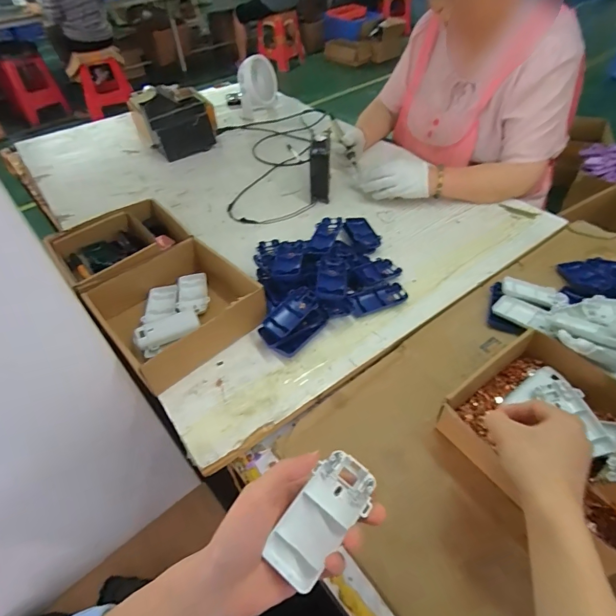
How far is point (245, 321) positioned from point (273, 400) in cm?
13.2

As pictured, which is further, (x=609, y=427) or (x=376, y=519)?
(x=609, y=427)

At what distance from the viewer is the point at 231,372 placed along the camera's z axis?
0.569 m

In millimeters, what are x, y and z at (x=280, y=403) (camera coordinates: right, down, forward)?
(-38, 129, 532)

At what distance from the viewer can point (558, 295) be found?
24.59 inches

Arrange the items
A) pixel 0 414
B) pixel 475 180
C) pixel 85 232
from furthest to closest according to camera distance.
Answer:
pixel 475 180 → pixel 85 232 → pixel 0 414

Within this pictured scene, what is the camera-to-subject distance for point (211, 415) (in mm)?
523

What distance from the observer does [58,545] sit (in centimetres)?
54.9

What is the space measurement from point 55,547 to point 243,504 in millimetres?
441

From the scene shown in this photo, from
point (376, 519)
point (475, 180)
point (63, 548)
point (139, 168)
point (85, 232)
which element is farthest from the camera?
point (139, 168)

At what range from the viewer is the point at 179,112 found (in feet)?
3.218

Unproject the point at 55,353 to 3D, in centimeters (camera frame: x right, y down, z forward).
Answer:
(-31.6, 5.7, 49.2)

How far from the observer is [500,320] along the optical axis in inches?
23.69

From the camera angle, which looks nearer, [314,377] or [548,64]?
[314,377]

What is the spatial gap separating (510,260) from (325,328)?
371 millimetres

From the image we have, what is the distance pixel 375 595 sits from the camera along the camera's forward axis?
400 millimetres

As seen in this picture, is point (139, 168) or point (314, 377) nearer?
point (314, 377)

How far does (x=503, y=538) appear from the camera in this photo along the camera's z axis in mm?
424

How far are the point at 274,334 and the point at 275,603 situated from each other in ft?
1.103

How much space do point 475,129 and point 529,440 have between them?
0.758m

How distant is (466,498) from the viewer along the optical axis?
0.457m

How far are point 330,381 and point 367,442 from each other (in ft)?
0.312

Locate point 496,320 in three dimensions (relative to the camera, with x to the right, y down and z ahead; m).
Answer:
(0.289, 0.018, 0.606)
